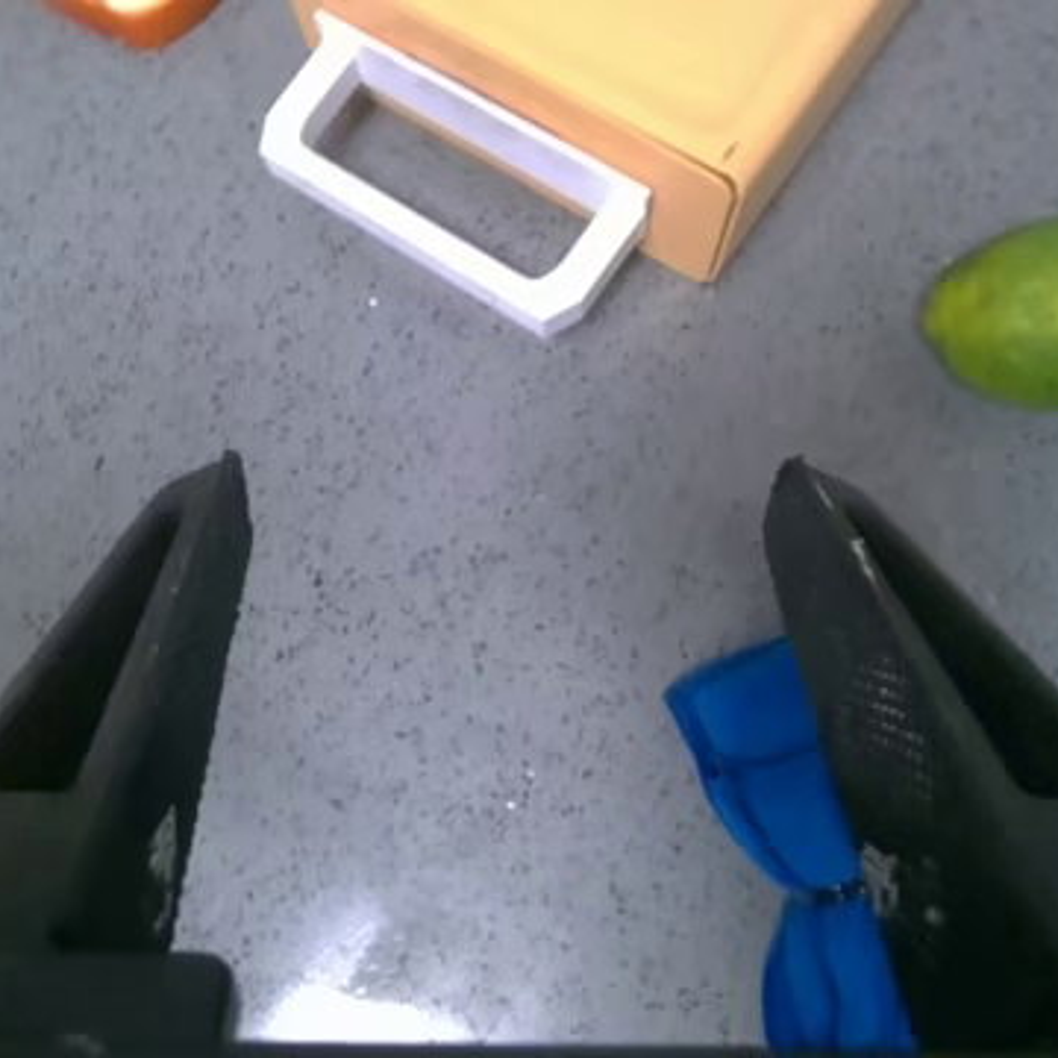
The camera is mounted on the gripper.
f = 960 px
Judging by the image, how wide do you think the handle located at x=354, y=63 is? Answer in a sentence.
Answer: The handle located at x=354, y=63 is roughly 6.1cm across.
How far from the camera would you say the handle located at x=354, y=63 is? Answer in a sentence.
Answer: The estimated depth of the handle located at x=354, y=63 from the camera is 36.9cm.
